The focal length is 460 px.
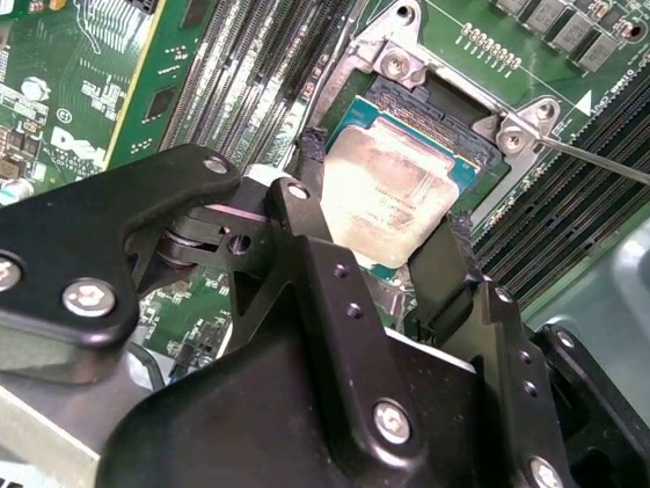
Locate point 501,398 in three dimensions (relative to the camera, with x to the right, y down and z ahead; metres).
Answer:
(0.031, 0.027, 0.079)

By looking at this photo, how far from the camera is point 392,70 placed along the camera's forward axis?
0.451ft

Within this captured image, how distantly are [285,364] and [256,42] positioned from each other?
10.6cm

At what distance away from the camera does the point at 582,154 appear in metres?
0.126

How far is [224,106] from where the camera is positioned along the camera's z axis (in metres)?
0.151

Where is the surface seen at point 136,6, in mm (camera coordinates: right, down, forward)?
(-53, -67, 129)

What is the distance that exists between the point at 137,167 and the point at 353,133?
6.4 centimetres

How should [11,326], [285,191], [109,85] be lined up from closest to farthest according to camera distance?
[11,326]
[285,191]
[109,85]

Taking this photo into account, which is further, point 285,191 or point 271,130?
point 271,130

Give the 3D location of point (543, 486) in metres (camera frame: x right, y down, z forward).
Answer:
(0.031, 0.035, 0.065)

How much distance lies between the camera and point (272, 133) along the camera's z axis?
157mm

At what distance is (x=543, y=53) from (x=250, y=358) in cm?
12.7

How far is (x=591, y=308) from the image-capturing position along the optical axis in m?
0.176

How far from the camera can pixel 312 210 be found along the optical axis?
4.19 inches

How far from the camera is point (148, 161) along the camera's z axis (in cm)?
9.4

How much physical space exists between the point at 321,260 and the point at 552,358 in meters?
0.064

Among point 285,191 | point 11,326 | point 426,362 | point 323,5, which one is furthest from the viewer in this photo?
point 323,5

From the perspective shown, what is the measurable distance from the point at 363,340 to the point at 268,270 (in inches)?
1.74

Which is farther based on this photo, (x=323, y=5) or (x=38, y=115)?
(x=38, y=115)

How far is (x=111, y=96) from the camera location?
0.509ft

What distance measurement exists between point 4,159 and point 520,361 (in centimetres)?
18.1

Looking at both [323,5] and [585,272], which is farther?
[585,272]

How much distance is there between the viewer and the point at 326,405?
6.6 centimetres
